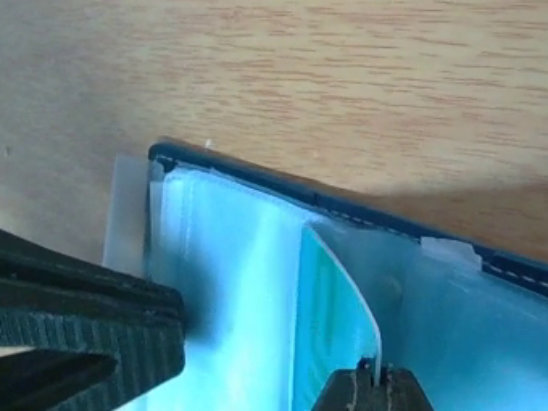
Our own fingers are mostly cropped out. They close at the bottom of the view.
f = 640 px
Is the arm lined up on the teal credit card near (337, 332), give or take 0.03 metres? yes
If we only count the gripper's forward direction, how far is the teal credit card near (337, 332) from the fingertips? ~3 centimetres
